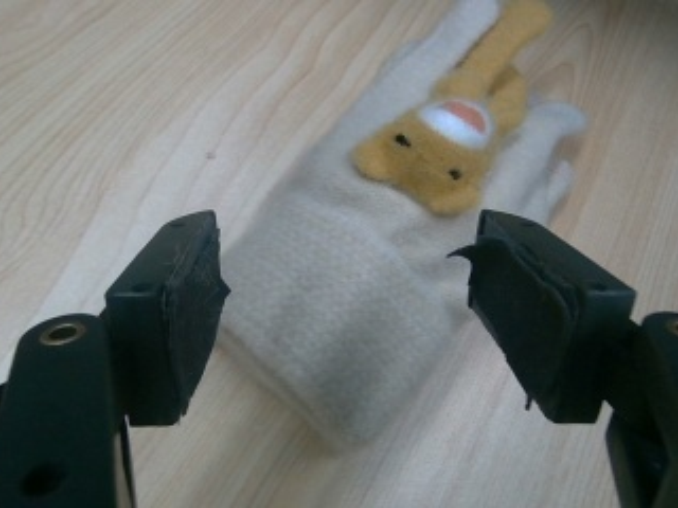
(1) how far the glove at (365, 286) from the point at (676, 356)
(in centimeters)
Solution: Around 8.1 centimeters
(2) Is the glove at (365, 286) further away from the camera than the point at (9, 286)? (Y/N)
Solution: N
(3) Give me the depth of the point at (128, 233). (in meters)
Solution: Around 0.177 meters
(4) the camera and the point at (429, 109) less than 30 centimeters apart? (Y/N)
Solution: Y
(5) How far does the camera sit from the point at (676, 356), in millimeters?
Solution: Around 66 millimeters
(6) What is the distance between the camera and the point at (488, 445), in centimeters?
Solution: Around 16.4 centimeters
